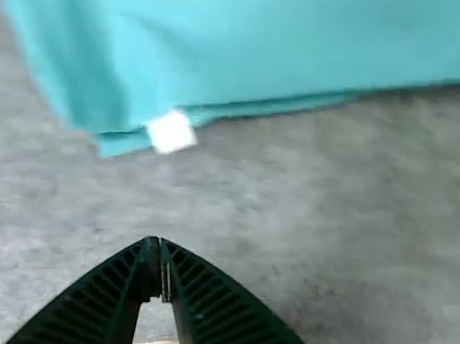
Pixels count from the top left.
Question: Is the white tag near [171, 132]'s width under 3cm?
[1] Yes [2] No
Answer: 1

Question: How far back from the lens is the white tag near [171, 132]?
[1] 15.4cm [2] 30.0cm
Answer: 1

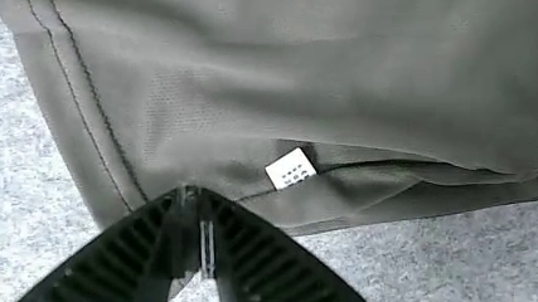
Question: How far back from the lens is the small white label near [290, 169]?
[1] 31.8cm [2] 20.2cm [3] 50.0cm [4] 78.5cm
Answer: 2

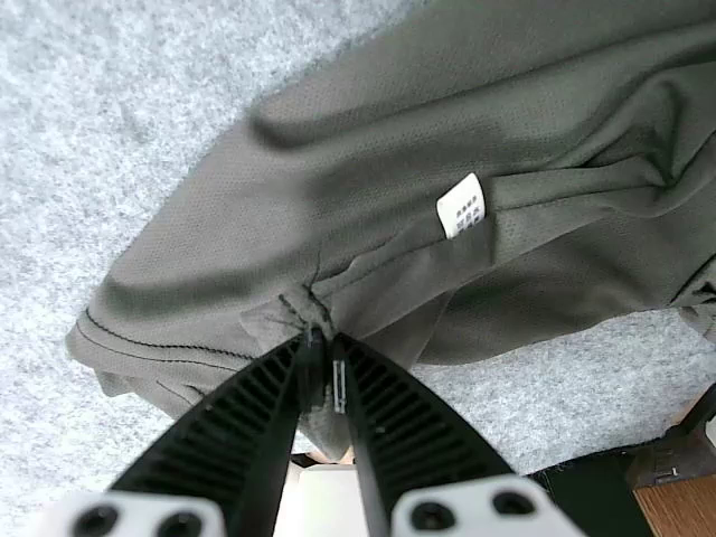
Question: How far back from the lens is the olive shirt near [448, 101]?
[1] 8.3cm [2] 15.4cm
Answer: 2

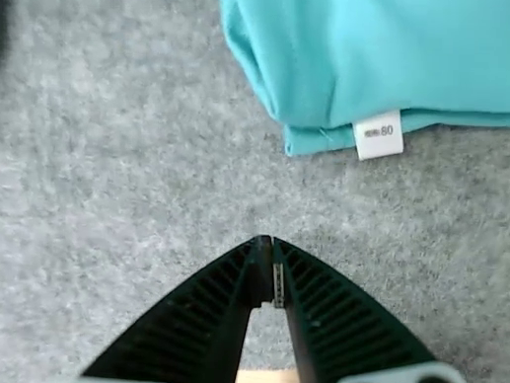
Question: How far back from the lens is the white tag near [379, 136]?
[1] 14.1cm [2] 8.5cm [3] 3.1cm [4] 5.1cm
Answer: 1

